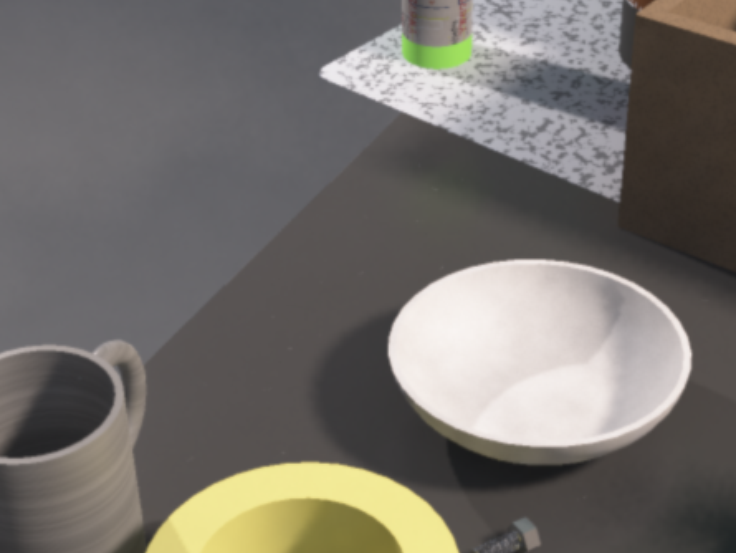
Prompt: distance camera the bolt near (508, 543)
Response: 63.1 cm.

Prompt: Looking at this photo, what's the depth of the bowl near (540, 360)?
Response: 73.2 cm.

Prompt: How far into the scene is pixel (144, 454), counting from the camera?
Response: 69.1 cm.

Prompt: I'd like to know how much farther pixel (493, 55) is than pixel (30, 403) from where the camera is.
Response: 35.0 cm.

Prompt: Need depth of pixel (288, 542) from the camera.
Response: 61.1 cm.

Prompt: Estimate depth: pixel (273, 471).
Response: 61.0 cm.

